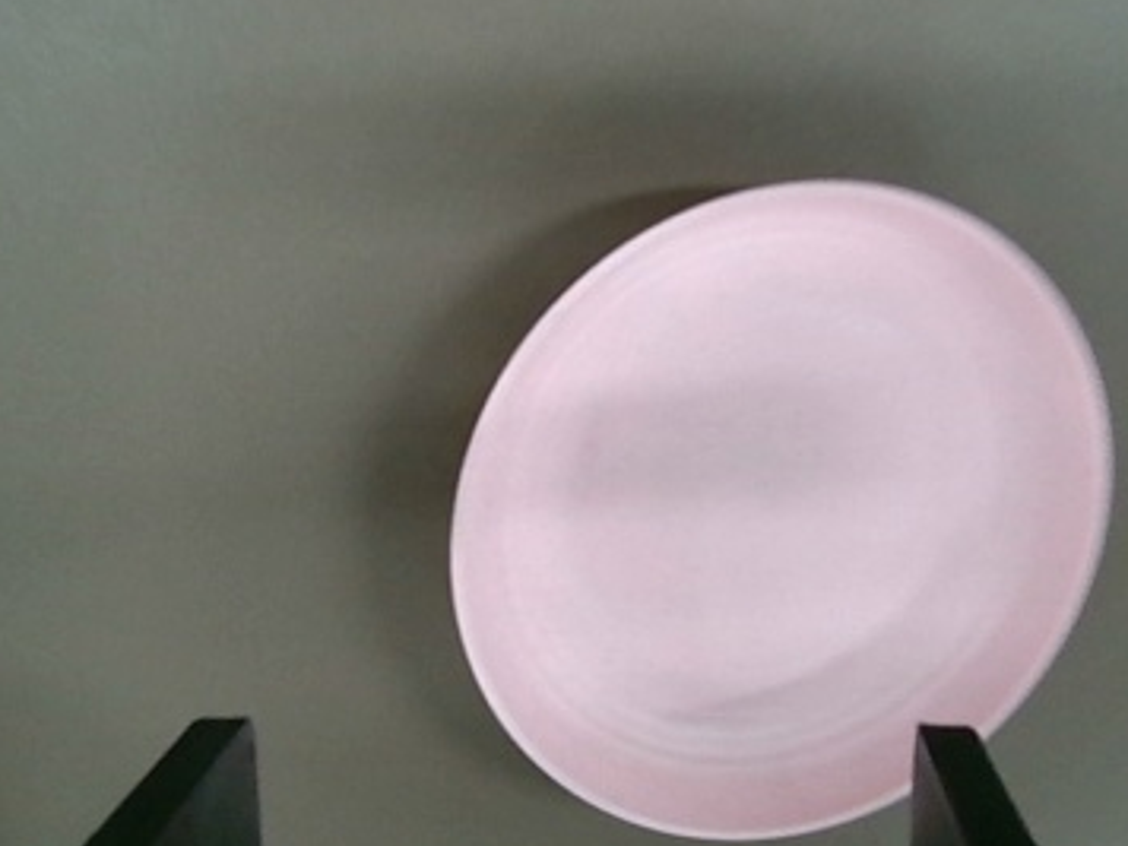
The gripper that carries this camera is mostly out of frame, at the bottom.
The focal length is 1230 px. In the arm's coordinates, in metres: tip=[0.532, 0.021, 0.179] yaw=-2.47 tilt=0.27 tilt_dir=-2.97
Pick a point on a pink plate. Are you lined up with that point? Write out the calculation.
Pink plate: pixel (781, 508)
Spot straight below the gripper: (468, 452)
Gap right in the picture: about 0.094 m
Gap up in the picture: about -0.034 m
Picture right, in the arm's axes = (cos(yaw), sin(yaw)) = (cos(-2.47), sin(-2.47)) = (-0.783, -0.622)
Picture up, in the arm's axes = (-sin(yaw), cos(yaw)) = (0.622, -0.783)
Move = gap right * picture right + gap up * picture up = 0.094 * (-0.783, -0.622) + (-0.034) * (0.622, -0.783) = (-0.095, -0.032) m
Goal = tip + move = (0.532, 0.021) + (-0.095, -0.032) = (0.437, -0.011) m
Distance to move = sqrt((-0.095)^2 + (-0.032)^2) = 0.100 m
Lined up (within 0.02 m)? 0.100 >= 0.02, so no
